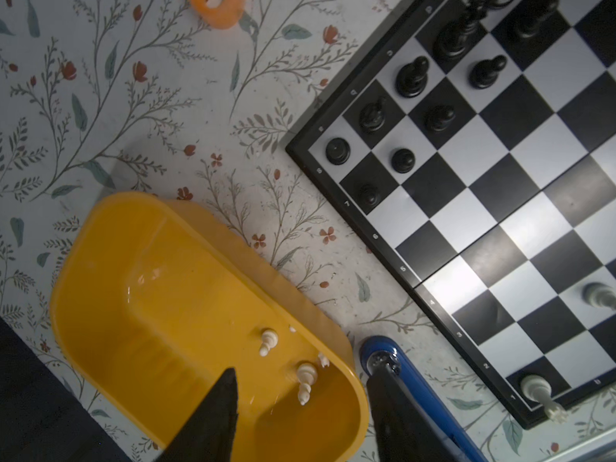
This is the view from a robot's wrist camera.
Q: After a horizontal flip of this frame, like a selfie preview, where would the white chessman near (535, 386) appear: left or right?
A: left
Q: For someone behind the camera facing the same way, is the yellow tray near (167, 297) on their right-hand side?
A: no
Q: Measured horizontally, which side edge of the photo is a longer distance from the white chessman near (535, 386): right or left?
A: left
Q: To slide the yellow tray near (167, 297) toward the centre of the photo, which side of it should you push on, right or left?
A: left
